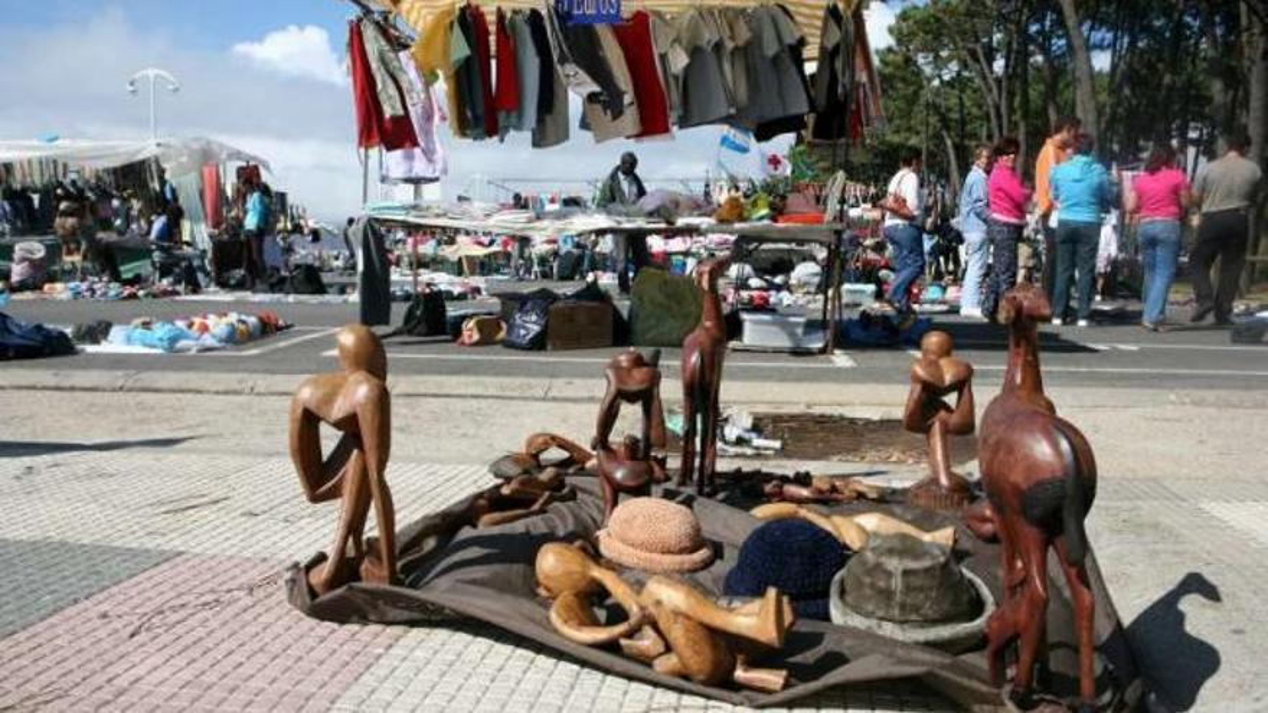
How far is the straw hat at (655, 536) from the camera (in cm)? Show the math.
Edges: (595, 534), (714, 551)
Real span ≈ 40.1 cm
Span in pixels = √((714 − 595)² + (551 − 534)²) = 120 px
Focal length ≈ 1140 px
Depth = focal length × real span / span in pixels = 1140 × 40.1 / 120 = 380.9 cm
